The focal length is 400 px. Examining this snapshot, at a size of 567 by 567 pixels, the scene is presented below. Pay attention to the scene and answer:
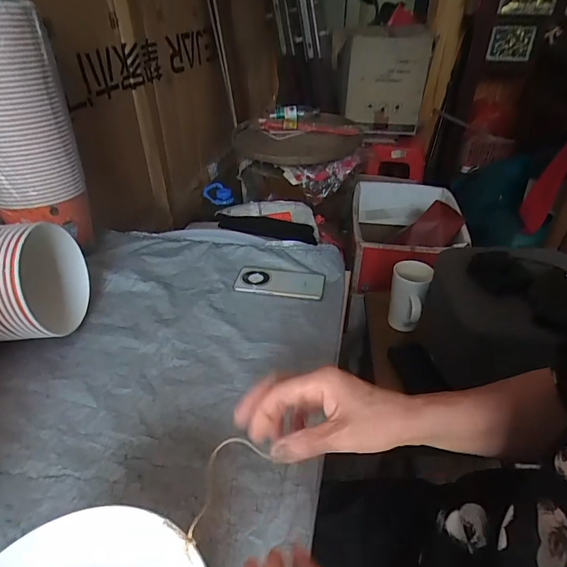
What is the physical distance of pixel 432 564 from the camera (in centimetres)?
37.2

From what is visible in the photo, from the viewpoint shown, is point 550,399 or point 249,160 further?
point 249,160

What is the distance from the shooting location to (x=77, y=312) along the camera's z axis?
59.6 cm

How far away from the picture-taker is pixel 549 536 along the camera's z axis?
26.2 centimetres

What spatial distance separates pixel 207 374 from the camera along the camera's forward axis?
0.553 m

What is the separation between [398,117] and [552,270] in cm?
214.1

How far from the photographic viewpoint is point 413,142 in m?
2.478

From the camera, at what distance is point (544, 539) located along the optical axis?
0.878ft

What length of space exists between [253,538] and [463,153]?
271.8cm

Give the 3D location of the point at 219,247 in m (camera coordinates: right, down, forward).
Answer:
(-0.133, -0.075, 0.826)

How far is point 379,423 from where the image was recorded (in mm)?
323

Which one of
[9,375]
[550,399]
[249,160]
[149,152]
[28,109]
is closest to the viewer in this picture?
[550,399]

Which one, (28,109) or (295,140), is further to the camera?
(295,140)

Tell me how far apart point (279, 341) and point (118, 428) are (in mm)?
249

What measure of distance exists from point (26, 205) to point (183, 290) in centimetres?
30.3

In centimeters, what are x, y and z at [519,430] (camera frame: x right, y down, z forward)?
(22.4, 13.9, 37.5)

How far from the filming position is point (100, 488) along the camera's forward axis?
0.422 m

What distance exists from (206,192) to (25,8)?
0.878 meters

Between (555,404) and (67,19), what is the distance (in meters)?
1.047

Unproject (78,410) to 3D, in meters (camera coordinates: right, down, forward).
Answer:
(-0.259, 0.161, 0.500)

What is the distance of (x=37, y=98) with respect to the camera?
0.634m

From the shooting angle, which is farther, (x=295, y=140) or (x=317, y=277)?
(x=295, y=140)

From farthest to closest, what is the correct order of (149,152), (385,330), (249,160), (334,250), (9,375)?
(249,160) > (149,152) > (385,330) > (334,250) > (9,375)
